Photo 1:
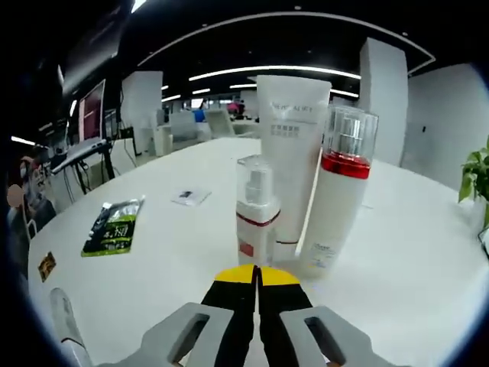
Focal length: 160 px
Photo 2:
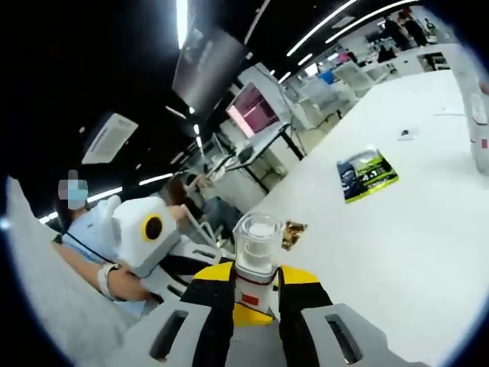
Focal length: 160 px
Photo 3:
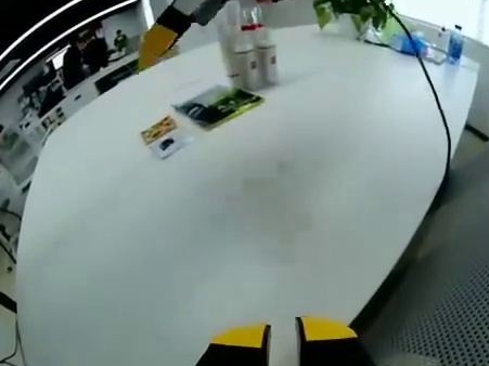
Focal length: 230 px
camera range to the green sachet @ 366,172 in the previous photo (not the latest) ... 267 mm.
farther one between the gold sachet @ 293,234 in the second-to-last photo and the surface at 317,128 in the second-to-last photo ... The surface at 317,128 in the second-to-last photo.
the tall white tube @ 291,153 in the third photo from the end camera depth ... 117 mm.
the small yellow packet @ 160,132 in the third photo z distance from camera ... 372 mm.
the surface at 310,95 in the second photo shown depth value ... 2207 mm.
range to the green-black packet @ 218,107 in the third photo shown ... 380 mm.
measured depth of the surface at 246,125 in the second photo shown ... 820 mm.
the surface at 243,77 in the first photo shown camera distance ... 3965 mm.
